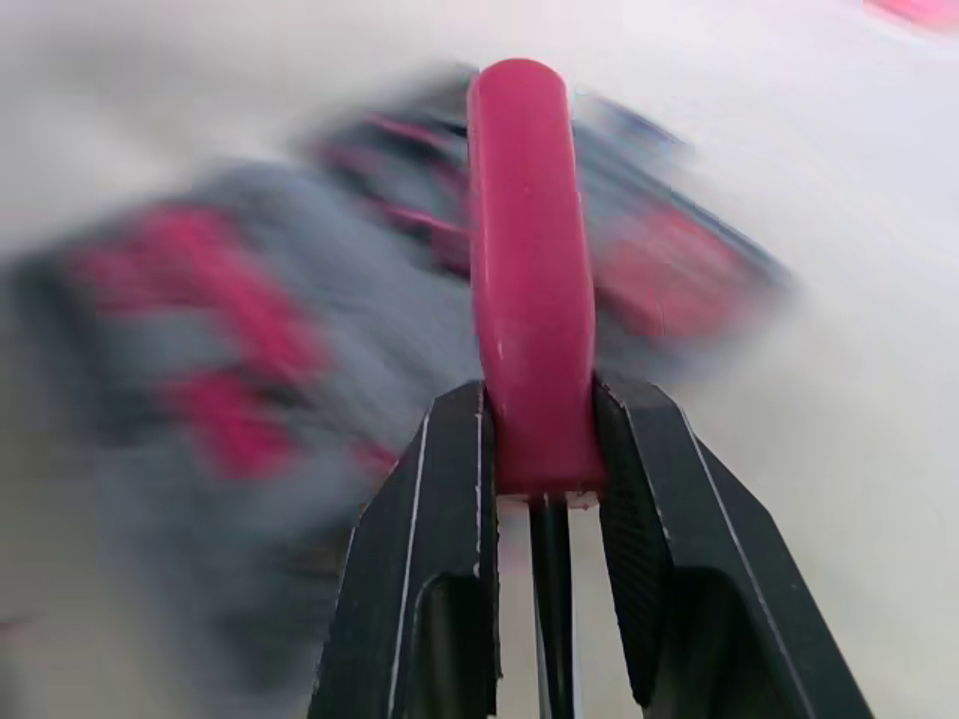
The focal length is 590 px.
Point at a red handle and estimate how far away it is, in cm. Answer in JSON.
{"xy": [534, 310], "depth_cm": 9.3}
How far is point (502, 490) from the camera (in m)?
0.084
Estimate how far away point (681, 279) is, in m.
0.236
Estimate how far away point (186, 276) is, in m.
0.227
